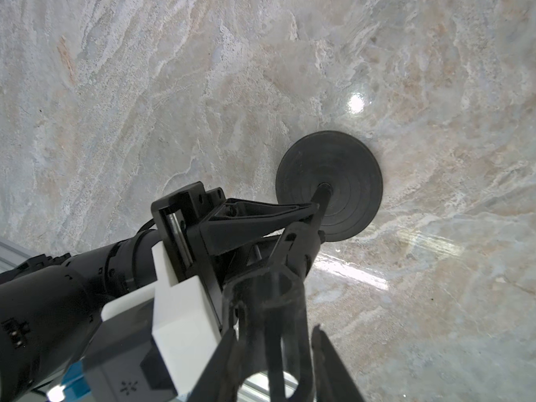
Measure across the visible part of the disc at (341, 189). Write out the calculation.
Actual span ≈ 11.4 cm
Endpoints: (289, 148), (374, 215)
Apparent span = √((374 - 289)² + (215 - 148)²) = 108 px
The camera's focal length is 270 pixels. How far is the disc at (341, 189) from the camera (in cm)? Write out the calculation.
Depth = focal length × actual span / apparent span = 270 × 11.4 / 108 = 28.5 cm
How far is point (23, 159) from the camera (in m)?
0.43
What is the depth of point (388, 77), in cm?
26.3
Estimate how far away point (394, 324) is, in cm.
30.5
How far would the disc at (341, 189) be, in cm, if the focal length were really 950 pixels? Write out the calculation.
Depth = focal length × actual span / apparent span = 950 × 11.4 / 108 = 100.3 cm
